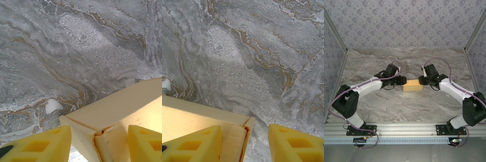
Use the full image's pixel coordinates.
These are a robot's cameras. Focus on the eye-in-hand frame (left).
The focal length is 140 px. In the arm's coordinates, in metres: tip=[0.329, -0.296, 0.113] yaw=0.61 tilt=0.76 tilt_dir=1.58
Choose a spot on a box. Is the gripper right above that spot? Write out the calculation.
Box: pixel (140, 102)
Where the gripper would land: (99, 132)
Offset right in the picture: about 0.047 m
Offset up in the picture: about 0.020 m
Picture right, in the arm's axes = (cos(yaw), sin(yaw)) = (cos(0.61), sin(0.61)) = (0.820, 0.573)
Picture up, in the arm's axes = (-sin(yaw), cos(yaw)) = (-0.573, 0.820)
Move = offset right * picture right + offset up * picture up = 0.047 * (0.820, 0.573) + 0.020 * (-0.573, 0.820) = (0.027, 0.043) m
Goal = tip + move = (0.329, -0.296) + (0.027, 0.043) = (0.356, -0.253) m
Distance to move = sqrt(0.027^2 + 0.043^2) = 0.051 m
Lined up (within 0.02 m)? 0.051 >= 0.02, so no
